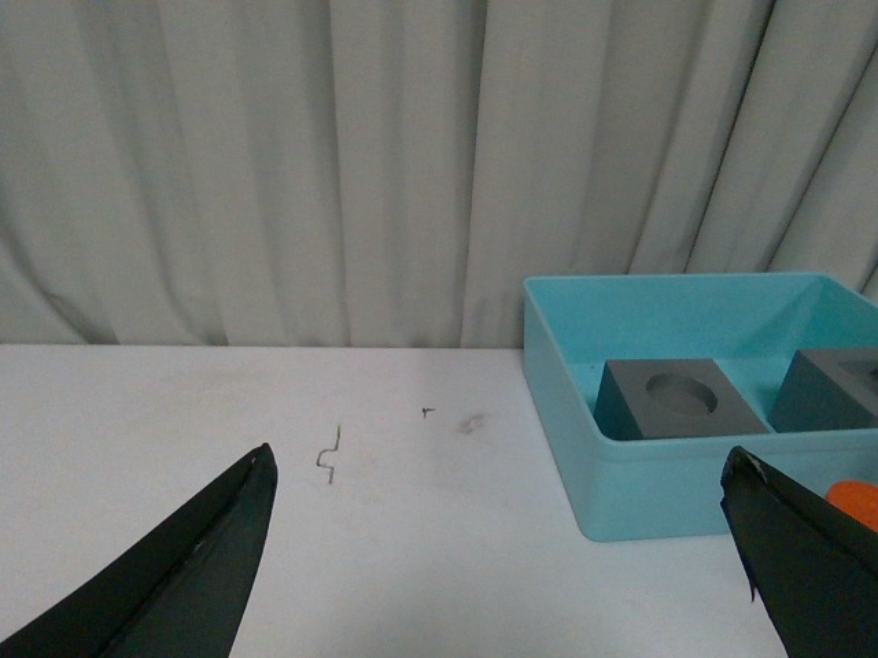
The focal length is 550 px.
side offset from the jaws to the box at [578, 453] (centimeters)	right: 8.9
fingertips to the box at [578, 453] along approach axis (centimeters)	21.4
Image-frame vertical shift to point the fingers at the box at [578, 453]	down
